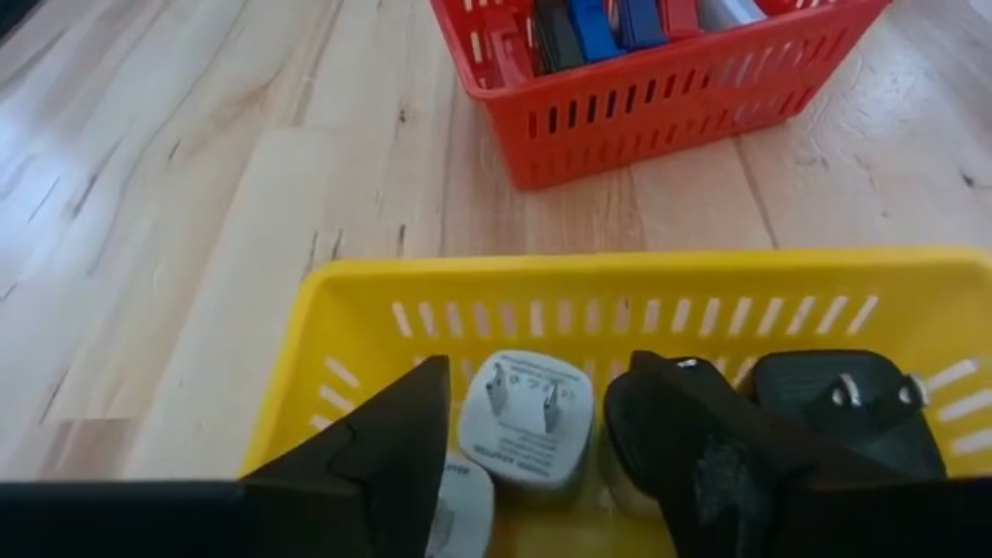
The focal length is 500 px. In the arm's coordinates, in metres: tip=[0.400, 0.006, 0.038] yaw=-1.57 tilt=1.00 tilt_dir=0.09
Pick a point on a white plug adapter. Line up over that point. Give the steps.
White plug adapter: pixel (524, 423)
Going straight down, the gripper lands at: (547, 385)
Gap right in the image ≈ -0.006 m
Gap up in the image ≈ -0.008 m
Image right, in the arm's axes = (cos(yaw), sin(yaw)) = (cos(-1.57), sin(-1.57)) = (0.001, -1.000)
Image up, in the arm's axes = (-sin(yaw), cos(yaw)) = (1.000, 0.001)
Move = gap right × image right + gap up × image up = -0.006 × (0.001, -1.000) + (-0.008) × (1.000, 0.001) = (-0.008, 0.006) m
New position = tip + move = (0.400, 0.006) + (-0.008, 0.006) = (0.392, 0.012) m
Distance to move = √((-0.008)² + 0.006²) = 0.010 m
Lined up to begin with (within 0.02 m)? 0.010 < 0.02, so yes
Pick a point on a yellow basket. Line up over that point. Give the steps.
Yellow basket: pixel (721, 307)
Going straight down, the gripper lands at: (547, 385)
Gap right in the image ≈ 0.041 m
Gap up in the image ≈ 0.015 m
Image right, in the arm's axes = (cos(yaw), sin(yaw)) = (cos(-1.57), sin(-1.57)) = (0.001, -1.000)
Image up, in the arm's axes = (-sin(yaw), cos(yaw)) = (1.000, 0.001)
Move = gap right × image right + gap up × image up = 0.041 × (0.001, -1.000) + 0.015 × (1.000, 0.001) = (0.015, -0.041) m
New position = tip + move = (0.400, 0.006) + (0.015, -0.041) = (0.415, -0.035) m
Distance to move = √(0.015² + (-0.041)²) = 0.044 m
Lined up to begin with (within 0.02 m)? 0.044 ≥ 0.02, so no
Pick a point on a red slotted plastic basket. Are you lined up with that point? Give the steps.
Red slotted plastic basket: pixel (597, 117)
Going straight down, the gripper lands at: (547, 385)
Gap right in the image ≈ 0.023 m
Gap up in the image ≈ 0.100 m
Image right, in the arm's axes = (cos(yaw), sin(yaw)) = (cos(-1.57), sin(-1.57)) = (0.001, -1.000)
Image up, in the arm's axes = (-sin(yaw), cos(yaw)) = (1.000, 0.001)
Move = gap right × image right + gap up × image up = 0.023 × (0.001, -1.000) + 0.100 × (1.000, 0.001) = (0.100, -0.023) m
New position = tip + move = (0.400, 0.006) + (0.100, -0.023) = (0.500, -0.017) m
Distance to move = √(0.100² + (-0.023)²) = 0.103 m
Lined up (within 0.02 m)? 0.103 ≥ 0.02, so no
